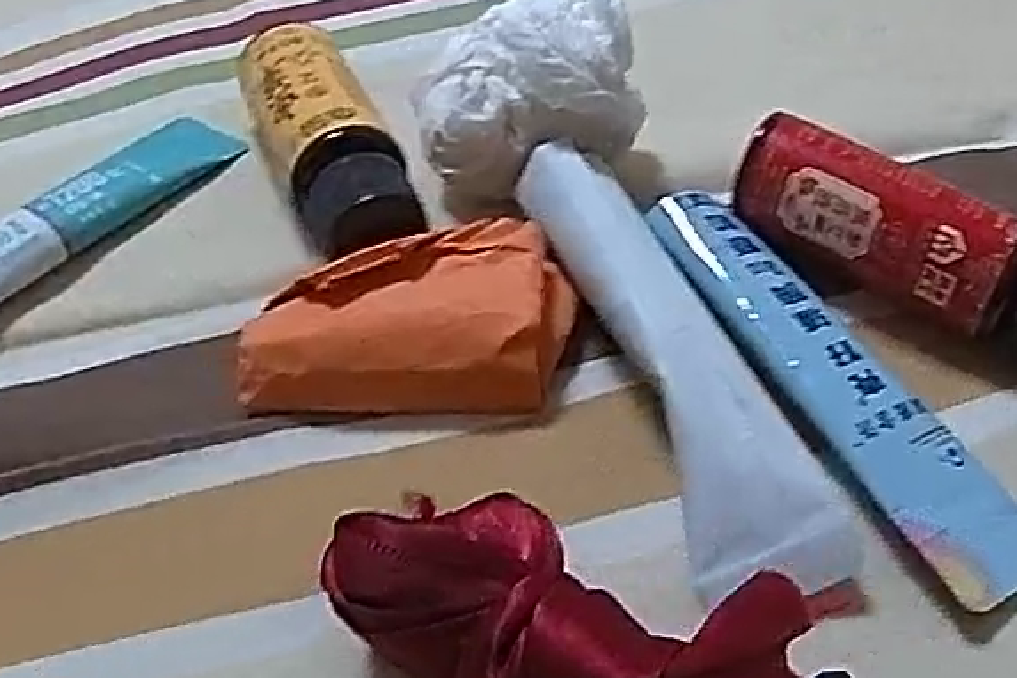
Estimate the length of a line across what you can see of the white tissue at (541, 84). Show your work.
Real size: about 4.2 cm
Opposite edges: (421, 131), (631, 49)
Size in the image = sqrt((631 - 421)^2 + (131 - 49)^2) = 225 px
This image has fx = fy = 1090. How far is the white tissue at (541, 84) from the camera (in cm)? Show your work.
Depth = focal length * real size / size in the image = 1090 * 4.2 / 225 = 20.3 cm
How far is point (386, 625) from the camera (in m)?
0.126
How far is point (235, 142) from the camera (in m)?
0.233
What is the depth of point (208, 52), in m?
0.267
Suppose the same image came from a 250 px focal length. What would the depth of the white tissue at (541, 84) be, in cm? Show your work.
Depth = focal length * real size / size in the image = 250 * 4.2 / 225 = 4.7 cm
